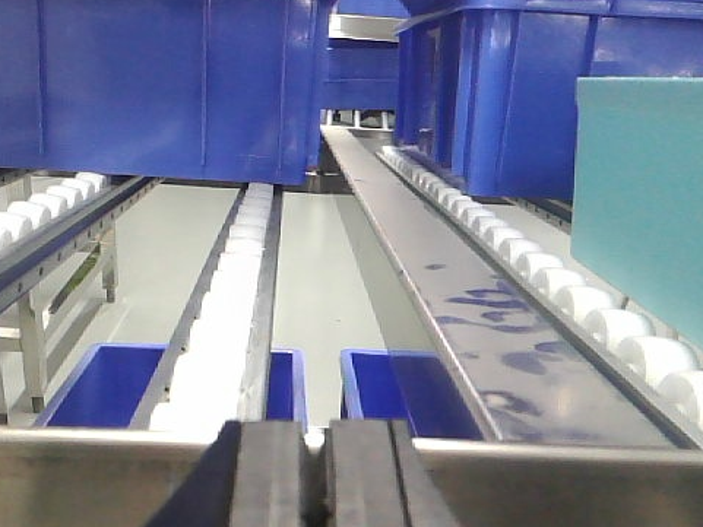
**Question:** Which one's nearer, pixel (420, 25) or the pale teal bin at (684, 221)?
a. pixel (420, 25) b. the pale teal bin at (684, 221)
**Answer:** b

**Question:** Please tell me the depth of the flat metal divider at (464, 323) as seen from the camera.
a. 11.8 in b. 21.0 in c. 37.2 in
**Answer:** a

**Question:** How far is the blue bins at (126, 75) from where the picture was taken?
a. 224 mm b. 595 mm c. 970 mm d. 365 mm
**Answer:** b

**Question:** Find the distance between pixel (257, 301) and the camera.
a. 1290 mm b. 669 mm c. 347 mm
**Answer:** c

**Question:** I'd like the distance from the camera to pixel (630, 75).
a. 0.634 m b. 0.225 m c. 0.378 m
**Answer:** a

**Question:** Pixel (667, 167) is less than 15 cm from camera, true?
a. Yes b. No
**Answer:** b

